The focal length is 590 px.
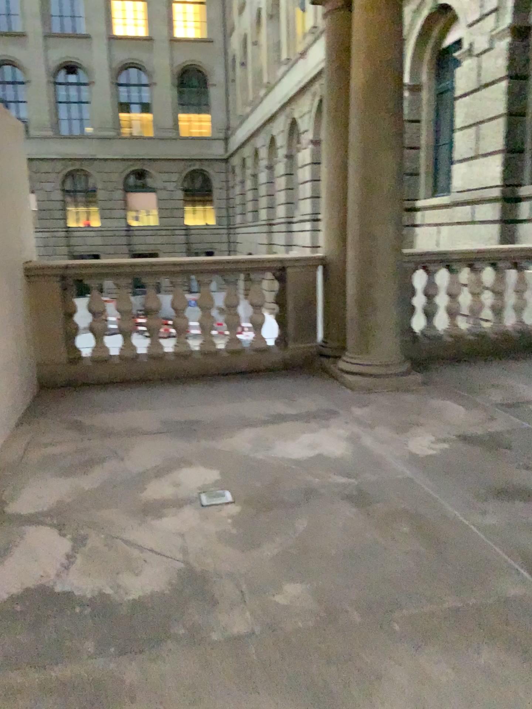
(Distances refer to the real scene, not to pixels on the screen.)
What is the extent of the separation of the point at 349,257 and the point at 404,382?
106 centimetres

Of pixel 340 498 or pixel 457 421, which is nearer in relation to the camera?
pixel 340 498

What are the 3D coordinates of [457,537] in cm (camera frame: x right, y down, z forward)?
(76, 75, 232)

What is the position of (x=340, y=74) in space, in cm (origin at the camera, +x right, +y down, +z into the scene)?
(61, -220, 476)

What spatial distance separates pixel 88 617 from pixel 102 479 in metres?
1.15

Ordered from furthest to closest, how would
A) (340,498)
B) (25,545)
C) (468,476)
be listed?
(468,476), (340,498), (25,545)

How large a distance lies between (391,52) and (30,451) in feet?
11.5

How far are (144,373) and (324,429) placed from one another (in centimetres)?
185

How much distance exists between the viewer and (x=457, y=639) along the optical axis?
174 centimetres

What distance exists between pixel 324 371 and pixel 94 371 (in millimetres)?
1893

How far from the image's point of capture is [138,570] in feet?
6.98

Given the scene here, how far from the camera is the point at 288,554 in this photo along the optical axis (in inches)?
87.4

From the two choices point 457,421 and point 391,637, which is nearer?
point 391,637

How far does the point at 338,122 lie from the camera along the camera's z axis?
4.79m

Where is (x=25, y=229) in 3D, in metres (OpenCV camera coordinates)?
(-1.77, -0.86, 4.35)

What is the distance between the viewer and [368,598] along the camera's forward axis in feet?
6.35

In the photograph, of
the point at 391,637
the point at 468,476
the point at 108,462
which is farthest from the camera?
the point at 108,462

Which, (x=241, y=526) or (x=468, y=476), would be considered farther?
(x=468, y=476)

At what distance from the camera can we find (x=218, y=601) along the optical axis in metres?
1.94

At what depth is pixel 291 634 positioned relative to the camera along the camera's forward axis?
5.81 ft

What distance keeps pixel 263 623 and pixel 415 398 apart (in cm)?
267

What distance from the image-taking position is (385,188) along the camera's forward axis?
4.25 meters

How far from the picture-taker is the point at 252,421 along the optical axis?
152 inches
